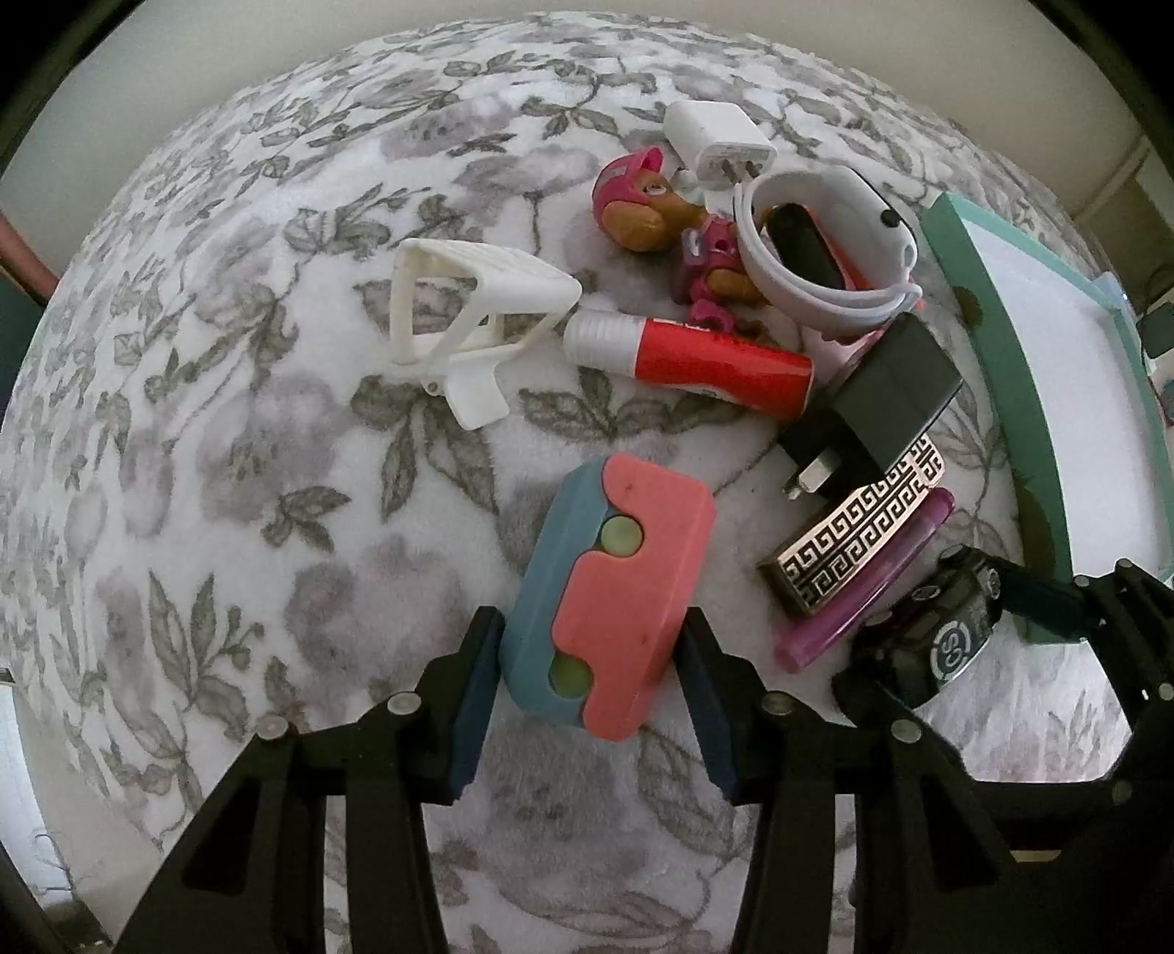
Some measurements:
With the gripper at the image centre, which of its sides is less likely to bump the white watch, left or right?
left

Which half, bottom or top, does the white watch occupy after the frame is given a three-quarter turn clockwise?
top

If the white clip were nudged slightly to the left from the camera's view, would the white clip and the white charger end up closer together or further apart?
further apart

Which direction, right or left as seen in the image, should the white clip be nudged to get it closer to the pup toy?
right

